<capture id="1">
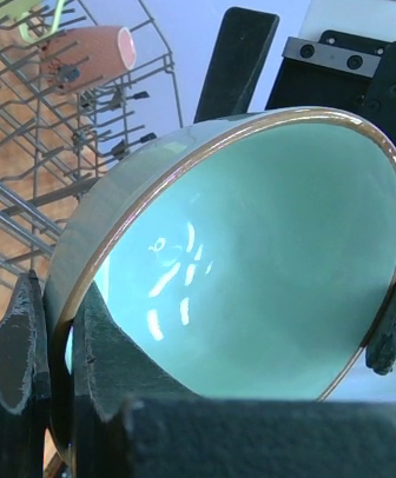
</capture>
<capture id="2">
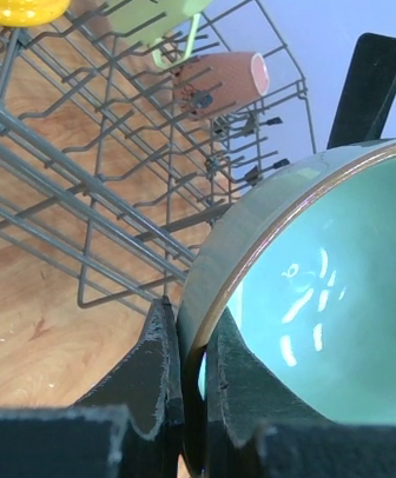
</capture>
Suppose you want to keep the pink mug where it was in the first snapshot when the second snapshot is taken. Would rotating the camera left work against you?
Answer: Yes
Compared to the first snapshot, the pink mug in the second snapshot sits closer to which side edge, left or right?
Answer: Right
